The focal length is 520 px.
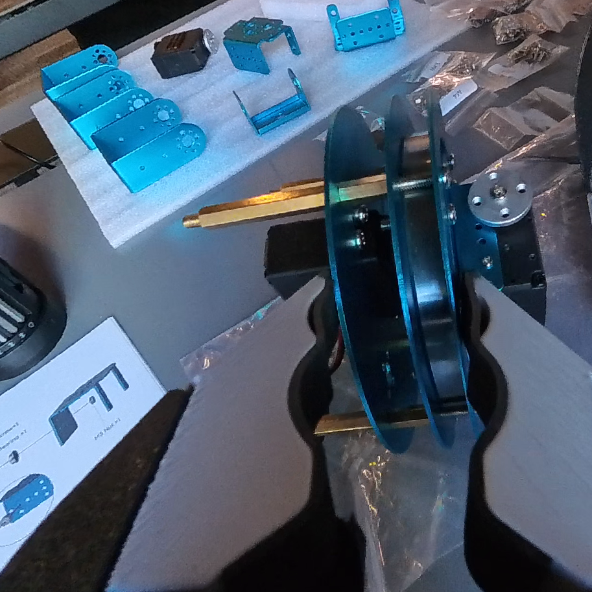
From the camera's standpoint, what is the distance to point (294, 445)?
82 mm

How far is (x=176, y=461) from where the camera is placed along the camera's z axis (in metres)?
0.08

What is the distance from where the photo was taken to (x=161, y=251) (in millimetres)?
355

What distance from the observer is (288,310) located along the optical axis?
4.58 inches

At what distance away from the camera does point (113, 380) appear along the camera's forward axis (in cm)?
29.6

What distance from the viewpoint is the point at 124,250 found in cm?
37.1

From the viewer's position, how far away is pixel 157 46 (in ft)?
1.69

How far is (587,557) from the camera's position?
0.188 ft

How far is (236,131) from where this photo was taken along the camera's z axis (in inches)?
16.25
